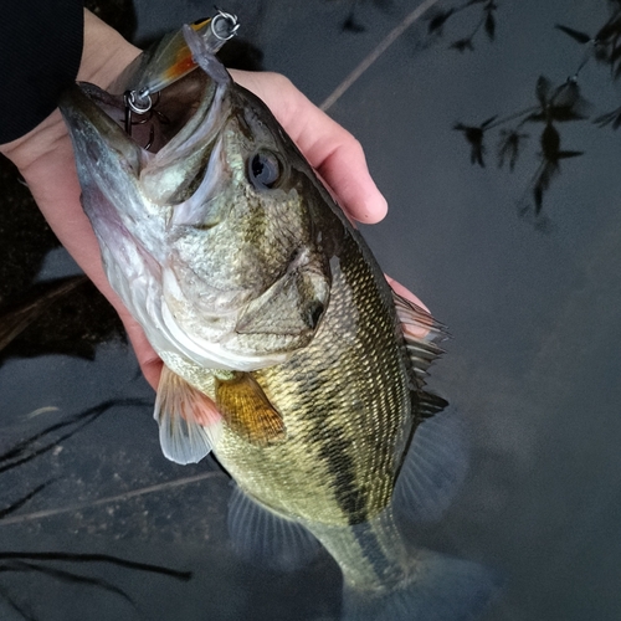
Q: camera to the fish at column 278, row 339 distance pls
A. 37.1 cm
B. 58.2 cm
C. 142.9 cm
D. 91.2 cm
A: A
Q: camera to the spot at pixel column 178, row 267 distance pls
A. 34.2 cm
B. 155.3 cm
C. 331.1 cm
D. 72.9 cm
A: A
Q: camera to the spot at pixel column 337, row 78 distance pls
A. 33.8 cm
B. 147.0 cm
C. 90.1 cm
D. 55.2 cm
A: D
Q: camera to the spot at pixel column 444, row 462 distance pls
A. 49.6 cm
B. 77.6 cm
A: A
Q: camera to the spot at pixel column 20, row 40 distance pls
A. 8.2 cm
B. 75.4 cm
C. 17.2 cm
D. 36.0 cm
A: D
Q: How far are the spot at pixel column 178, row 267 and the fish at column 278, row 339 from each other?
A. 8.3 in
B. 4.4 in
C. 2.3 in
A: C
